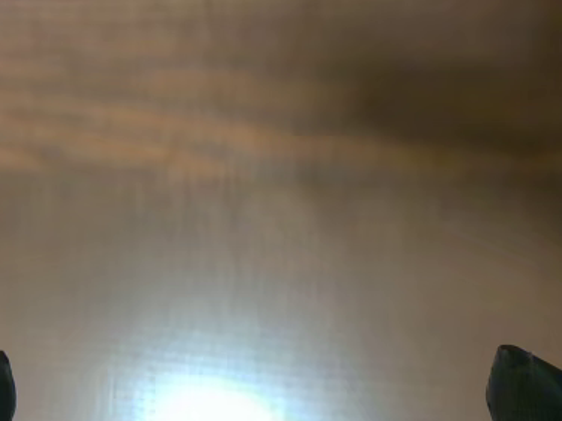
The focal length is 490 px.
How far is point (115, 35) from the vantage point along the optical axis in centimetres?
24.1

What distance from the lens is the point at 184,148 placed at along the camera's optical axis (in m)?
0.233

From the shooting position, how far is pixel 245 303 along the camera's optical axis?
22.5 cm

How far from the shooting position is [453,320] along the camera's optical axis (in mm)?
214

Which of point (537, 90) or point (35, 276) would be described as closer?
point (537, 90)

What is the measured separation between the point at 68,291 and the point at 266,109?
0.134 meters

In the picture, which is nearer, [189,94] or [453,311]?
[453,311]

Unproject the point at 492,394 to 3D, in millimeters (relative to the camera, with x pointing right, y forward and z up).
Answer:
(42, 98, -36)

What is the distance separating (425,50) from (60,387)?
9.34 inches

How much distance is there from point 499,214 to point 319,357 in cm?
10.1

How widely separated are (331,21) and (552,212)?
129 millimetres

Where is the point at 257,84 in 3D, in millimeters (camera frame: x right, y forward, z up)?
(-11, 231, 60)

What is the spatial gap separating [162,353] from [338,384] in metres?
0.083

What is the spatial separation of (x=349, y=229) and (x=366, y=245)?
0.035 ft

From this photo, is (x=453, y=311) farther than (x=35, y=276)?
No

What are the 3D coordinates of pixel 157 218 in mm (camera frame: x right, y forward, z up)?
(-60, 233, -4)

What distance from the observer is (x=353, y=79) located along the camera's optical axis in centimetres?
22.6

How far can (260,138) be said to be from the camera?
229 mm

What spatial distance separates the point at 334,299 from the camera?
22.1 centimetres

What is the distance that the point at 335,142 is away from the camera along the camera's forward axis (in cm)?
22.5

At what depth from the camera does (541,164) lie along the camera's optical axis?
21.4 cm
